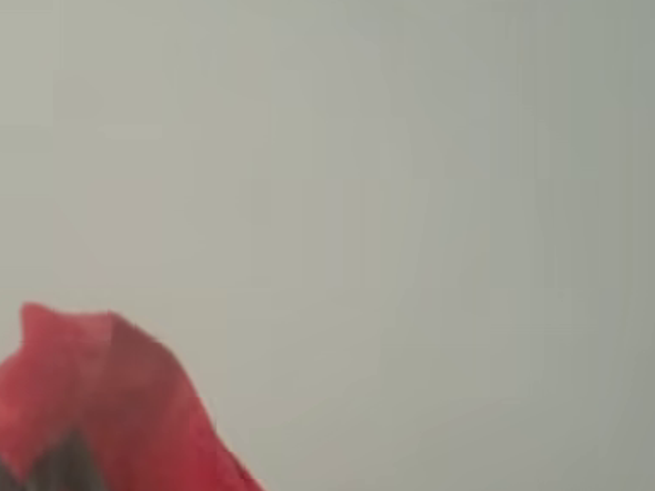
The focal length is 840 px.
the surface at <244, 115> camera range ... 37.9 centimeters
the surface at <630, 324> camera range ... 39.0 centimeters
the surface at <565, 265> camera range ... 38.7 centimeters
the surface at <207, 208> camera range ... 38.8 centimeters
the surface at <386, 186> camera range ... 38.4 centimeters
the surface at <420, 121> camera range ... 37.9 centimeters
